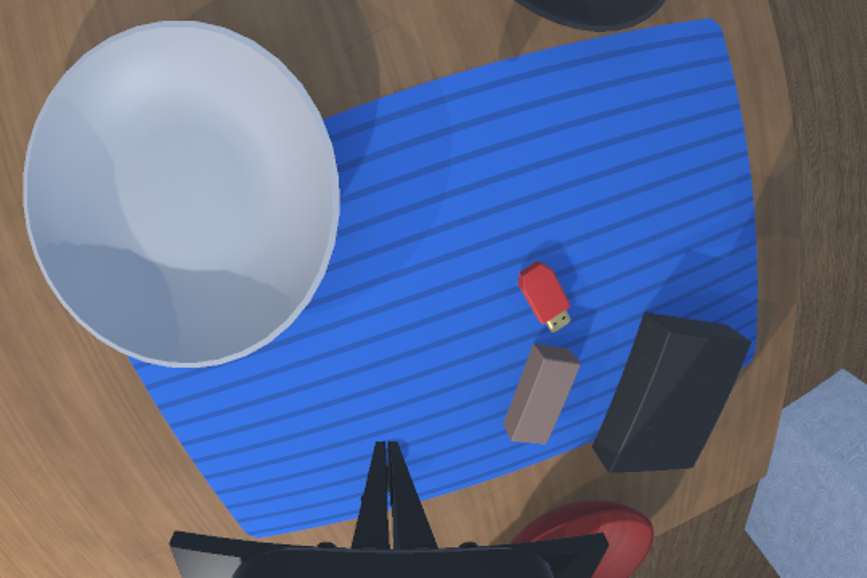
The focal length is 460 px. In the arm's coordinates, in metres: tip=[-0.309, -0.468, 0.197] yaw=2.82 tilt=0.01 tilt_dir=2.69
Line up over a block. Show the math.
Block: at (541, 394)
Going straight down, the gripper lands at: (378, 334)
Offset right in the image ~ 0.094 m
Offset up in the image ~ -0.027 m
Image right, in the arm's axes = (cos(yaw), sin(yaw)) = (cos(2.82), sin(2.82)) = (-0.949, 0.316)
Image up, in the arm's axes = (-sin(yaw), cos(yaw)) = (-0.316, -0.949)
Move = offset right * image right + offset up * image up = 0.094 * (-0.949, 0.316) + (-0.027) * (-0.316, -0.949) = (-0.081, 0.055) m
Target = tip + move = (-0.309, -0.468) + (-0.081, 0.055) = (-0.390, -0.413) m
Distance to move = sqrt((-0.081)**2 + 0.055**2) = 0.098 m
Lined up already (within 0.02 m)? 0.098 >= 0.02, so no
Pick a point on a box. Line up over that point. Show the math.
Box: at (670, 394)
Going straight down, the gripper lands at: (378, 334)
Offset right in the image ~ 0.181 m
Offset up in the image ~ -0.025 m
Image right, in the arm's axes = (cos(yaw), sin(yaw)) = (cos(2.82), sin(2.82)) = (-0.949, 0.316)
Image up, in the arm's axes = (-sin(yaw), cos(yaw)) = (-0.316, -0.949)
Move = offset right * image right + offset up * image up = 0.181 * (-0.949, 0.316) + (-0.025) * (-0.316, -0.949) = (-0.164, 0.081) m
Target = tip + move = (-0.309, -0.468) + (-0.164, 0.081) = (-0.473, -0.387) m
Distance to move = sqrt((-0.164)**2 + 0.081**2) = 0.183 m
Lined up already (within 0.02 m)? 0.183 >= 0.02, so no
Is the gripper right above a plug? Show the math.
Plug: at (545, 296)
Going straight down, the gripper lands at: (378, 334)
Offset right in the image ~ 0.088 m
Offset up in the image ~ 0.029 m
Image right, in the arm's axes = (cos(yaw), sin(yaw)) = (cos(2.82), sin(2.82)) = (-0.949, 0.316)
Image up, in the arm's axes = (-sin(yaw), cos(yaw)) = (-0.316, -0.949)
Move = offset right * image right + offset up * image up = 0.088 * (-0.949, 0.316) + 0.029 * (-0.316, -0.949) = (-0.093, 0.000) m
Target = tip + move = (-0.309, -0.468) + (-0.093, 0.000) = (-0.402, -0.468) m
Distance to move = sqrt((-0.093)**2 + 0.000**2) = 0.093 m
Lined up (within 0.02 m)? 0.093 >= 0.02, so no
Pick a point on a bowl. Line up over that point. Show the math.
Bowl: at (182, 195)
Going straight down, the gripper lands at: (378, 334)
Offset right in the image ~ -0.107 m
Offset up in the image ~ 0.076 m
Image right, in the arm's axes = (cos(yaw), sin(yaw)) = (cos(2.82), sin(2.82)) = (-0.949, 0.316)
Image up, in the arm's axes = (-sin(yaw), cos(yaw)) = (-0.316, -0.949)
Move = offset right * image right + offset up * image up = -0.107 * (-0.949, 0.316) + 0.076 * (-0.316, -0.949) = (0.078, -0.106) m
Target = tip + move = (-0.309, -0.468) + (0.078, -0.106) = (-0.231, -0.574) m
Distance to move = sqrt(0.078**2 + (-0.106)**2) = 0.132 m
Lined up already (within 0.02 m)? 0.132 >= 0.02, so no
